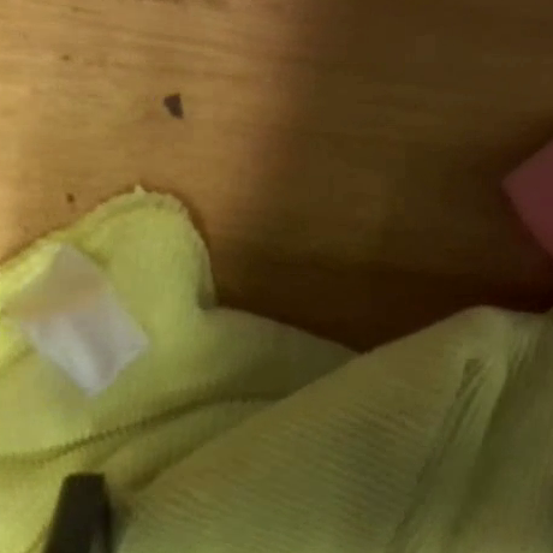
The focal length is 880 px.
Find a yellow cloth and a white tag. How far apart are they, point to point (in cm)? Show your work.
Yellow cloth: at (348, 486), depth ≈ 15.8 cm
White tag: at (70, 315), depth ≈ 17.4 cm
Gap in the image plane ≈ 6.1 cm
Depth gap = 17.4 - 15.8 = 1.6 cm
Distance = √(gap in the image plane² + depth gap²) = √(6.1² + 1.6²) = 6.3 cm
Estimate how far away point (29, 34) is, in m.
0.160
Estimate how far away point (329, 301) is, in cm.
17.9
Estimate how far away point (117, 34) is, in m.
0.158
